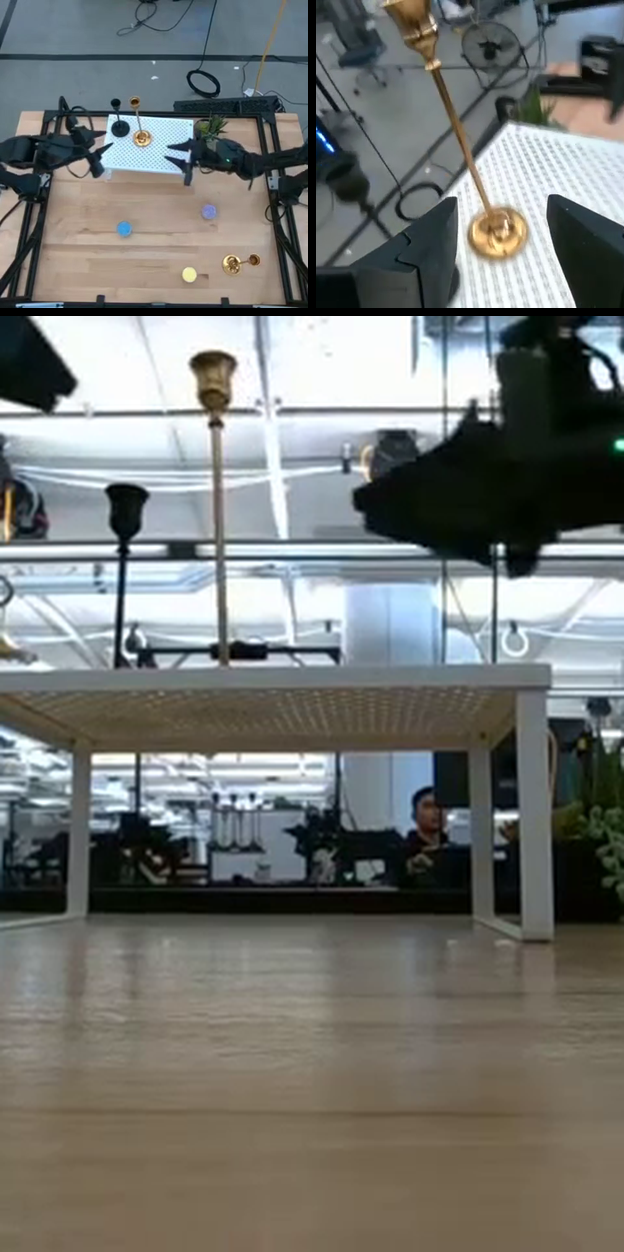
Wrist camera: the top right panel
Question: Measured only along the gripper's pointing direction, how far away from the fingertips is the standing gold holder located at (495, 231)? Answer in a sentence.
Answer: The fingertips would come level with the standing gold holder located at (495, 231) after a forward move of 0.159 meters.

